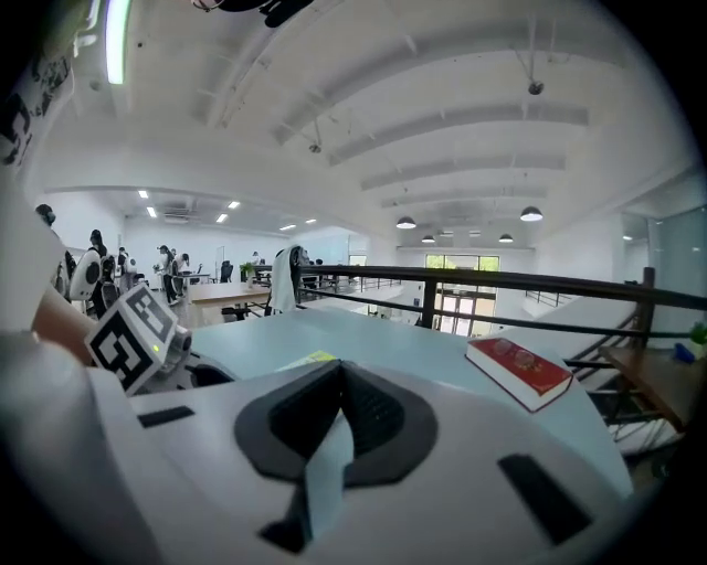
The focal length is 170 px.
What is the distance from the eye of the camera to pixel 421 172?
3663 millimetres

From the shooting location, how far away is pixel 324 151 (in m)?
3.195

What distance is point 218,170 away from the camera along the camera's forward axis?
86.78 inches

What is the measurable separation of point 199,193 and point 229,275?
221.7 centimetres

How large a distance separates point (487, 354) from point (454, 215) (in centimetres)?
616.4

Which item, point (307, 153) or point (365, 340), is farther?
point (307, 153)

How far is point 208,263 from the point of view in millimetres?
4623

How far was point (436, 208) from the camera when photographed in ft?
16.635

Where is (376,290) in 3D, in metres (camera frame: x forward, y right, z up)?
(5.750, 1.042, -0.361)

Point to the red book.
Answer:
[519, 371]

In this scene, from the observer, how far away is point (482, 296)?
5.154 meters

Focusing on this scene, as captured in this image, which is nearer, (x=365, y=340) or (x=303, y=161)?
(x=365, y=340)

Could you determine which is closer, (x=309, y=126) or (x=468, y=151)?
(x=309, y=126)

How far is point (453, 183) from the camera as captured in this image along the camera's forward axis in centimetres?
382.2

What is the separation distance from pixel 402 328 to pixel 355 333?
226 millimetres

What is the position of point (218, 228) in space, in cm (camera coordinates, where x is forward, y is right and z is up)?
(476.8, -437.7, 176.6)

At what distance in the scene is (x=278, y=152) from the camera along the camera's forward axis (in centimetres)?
274.3

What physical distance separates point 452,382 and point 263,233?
6679mm
